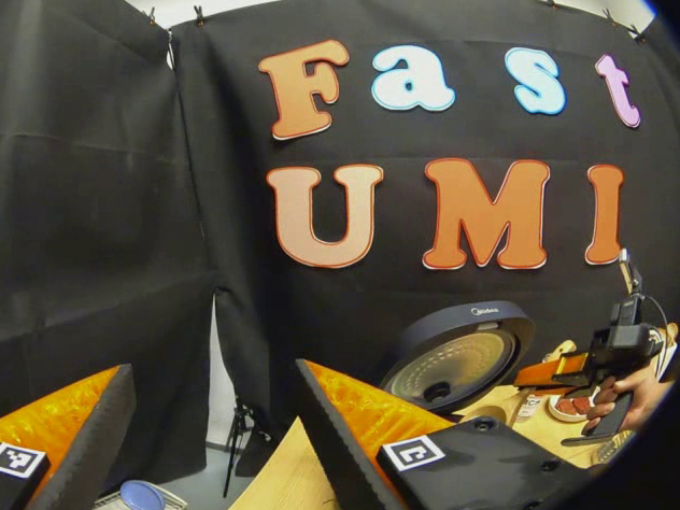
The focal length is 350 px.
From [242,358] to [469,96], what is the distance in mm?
1250

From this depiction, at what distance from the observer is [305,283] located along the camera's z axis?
1093mm

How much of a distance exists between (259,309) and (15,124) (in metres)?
1.028

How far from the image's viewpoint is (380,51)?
89.8 centimetres

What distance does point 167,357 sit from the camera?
0.865 m

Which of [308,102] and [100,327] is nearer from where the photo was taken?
[100,327]

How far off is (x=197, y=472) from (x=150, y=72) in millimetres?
1897

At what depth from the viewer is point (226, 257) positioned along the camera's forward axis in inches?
44.42

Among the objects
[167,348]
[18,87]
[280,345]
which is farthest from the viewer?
[280,345]

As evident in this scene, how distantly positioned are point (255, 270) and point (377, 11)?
1100 millimetres

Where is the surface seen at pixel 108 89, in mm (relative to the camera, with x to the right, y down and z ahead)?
(-544, -475, 617)

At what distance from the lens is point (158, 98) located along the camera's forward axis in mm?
870

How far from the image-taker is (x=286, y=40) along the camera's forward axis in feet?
3.057

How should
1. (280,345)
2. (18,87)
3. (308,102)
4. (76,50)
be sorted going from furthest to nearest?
(280,345) > (308,102) > (76,50) > (18,87)

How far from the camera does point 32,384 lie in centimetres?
38.4

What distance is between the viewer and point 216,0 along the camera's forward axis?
950 millimetres

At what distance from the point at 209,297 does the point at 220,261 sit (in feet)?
0.480

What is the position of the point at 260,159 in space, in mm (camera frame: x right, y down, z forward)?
(-241, -344, 1035)

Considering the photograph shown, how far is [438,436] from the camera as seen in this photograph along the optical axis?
94 mm

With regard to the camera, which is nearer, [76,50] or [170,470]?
[76,50]

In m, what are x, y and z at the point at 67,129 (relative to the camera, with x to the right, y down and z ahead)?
(-0.531, -0.290, 0.486)

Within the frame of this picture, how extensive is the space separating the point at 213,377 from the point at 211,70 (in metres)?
1.319

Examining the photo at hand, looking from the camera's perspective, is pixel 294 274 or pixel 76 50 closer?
pixel 76 50
